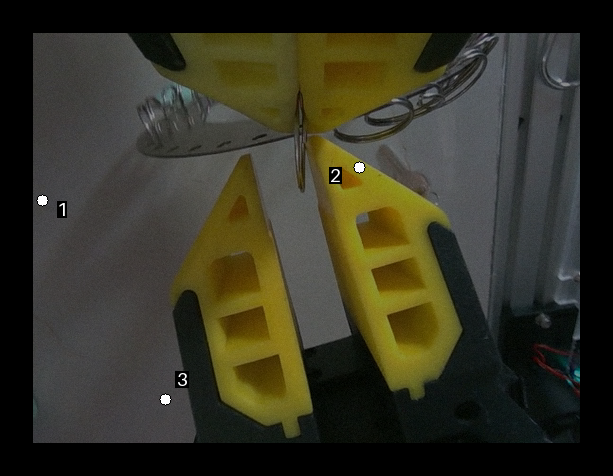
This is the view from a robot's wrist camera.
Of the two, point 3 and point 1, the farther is point 3.
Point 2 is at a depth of 3.5 inches.
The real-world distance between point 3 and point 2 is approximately 15.8 inches.
